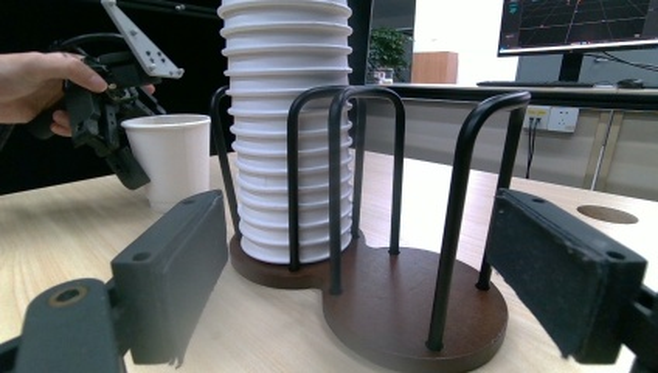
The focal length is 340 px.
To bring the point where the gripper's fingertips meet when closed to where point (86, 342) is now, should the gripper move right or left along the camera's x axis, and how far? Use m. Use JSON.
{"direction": "left", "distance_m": 0.045}

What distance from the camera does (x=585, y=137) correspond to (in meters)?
1.189

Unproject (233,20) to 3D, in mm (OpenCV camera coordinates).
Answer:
(-55, -96, 196)

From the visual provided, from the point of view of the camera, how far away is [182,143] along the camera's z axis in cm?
33.0

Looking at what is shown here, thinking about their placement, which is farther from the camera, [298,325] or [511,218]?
[298,325]

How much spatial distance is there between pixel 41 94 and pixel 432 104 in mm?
1478

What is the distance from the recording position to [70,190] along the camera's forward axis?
1.436 feet

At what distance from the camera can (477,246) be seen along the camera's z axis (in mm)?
283

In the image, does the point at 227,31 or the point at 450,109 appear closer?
the point at 227,31

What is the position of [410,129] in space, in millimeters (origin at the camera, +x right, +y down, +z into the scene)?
(401, -275, 1652)

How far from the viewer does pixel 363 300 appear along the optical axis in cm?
19.5

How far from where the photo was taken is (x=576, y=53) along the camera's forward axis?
1475 mm

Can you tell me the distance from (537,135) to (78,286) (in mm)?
1503

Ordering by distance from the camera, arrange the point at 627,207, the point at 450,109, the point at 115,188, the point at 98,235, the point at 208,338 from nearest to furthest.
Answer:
the point at 208,338 < the point at 98,235 < the point at 627,207 < the point at 115,188 < the point at 450,109

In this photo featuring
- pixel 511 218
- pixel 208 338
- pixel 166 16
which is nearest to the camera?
pixel 511 218

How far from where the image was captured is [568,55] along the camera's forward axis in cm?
149.4

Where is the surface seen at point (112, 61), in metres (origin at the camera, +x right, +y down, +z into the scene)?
(-0.212, -0.122, 0.328)

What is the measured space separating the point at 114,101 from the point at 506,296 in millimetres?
390

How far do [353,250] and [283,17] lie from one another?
162mm

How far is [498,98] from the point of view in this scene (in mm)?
128

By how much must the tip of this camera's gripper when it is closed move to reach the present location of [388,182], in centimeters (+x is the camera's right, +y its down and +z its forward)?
(7.1, -1.1, 33.5)

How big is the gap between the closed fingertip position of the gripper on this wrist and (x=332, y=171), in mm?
72

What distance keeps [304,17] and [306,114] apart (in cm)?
5.4

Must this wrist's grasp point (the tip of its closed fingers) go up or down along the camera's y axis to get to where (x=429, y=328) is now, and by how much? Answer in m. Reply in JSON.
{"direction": "down", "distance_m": 0.067}

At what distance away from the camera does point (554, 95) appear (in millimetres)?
1147

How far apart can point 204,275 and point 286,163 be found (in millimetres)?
130

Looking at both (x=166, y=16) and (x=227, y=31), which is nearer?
(x=227, y=31)
